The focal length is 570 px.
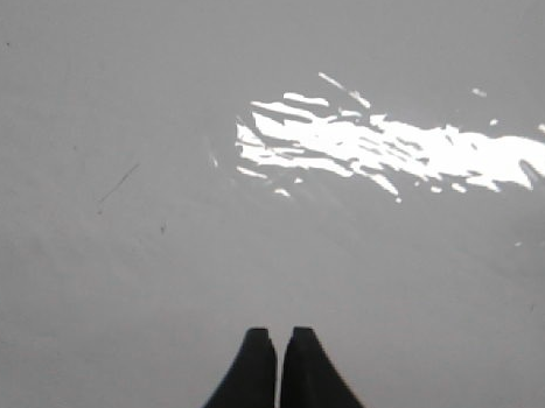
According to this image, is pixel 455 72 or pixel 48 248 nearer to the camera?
pixel 48 248

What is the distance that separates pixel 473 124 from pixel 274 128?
74 mm

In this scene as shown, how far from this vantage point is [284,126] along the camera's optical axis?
0.666ft

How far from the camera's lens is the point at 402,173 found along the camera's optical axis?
203mm

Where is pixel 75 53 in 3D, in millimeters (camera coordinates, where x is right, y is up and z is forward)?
(-68, 52, 202)

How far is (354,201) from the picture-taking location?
0.651 ft

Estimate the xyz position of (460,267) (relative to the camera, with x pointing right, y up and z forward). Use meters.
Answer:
(0.064, -0.022, 0.196)

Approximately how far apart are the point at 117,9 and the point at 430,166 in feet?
0.411

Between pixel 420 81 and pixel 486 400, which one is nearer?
pixel 486 400

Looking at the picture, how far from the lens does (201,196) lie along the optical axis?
19.3cm

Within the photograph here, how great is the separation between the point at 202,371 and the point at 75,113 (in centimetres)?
9.5

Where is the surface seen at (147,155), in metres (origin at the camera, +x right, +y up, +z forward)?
(-0.042, 0.016, 0.195)

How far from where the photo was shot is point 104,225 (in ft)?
0.611

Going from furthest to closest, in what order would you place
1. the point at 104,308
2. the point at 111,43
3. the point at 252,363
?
the point at 111,43
the point at 104,308
the point at 252,363

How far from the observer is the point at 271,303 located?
186mm

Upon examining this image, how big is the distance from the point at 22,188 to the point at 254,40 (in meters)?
0.095

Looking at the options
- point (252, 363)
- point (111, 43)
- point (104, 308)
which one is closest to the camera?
point (252, 363)

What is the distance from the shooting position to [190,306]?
183mm

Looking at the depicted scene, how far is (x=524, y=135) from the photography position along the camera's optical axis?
0.700ft

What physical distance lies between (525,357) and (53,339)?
0.150 metres

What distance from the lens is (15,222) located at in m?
0.183
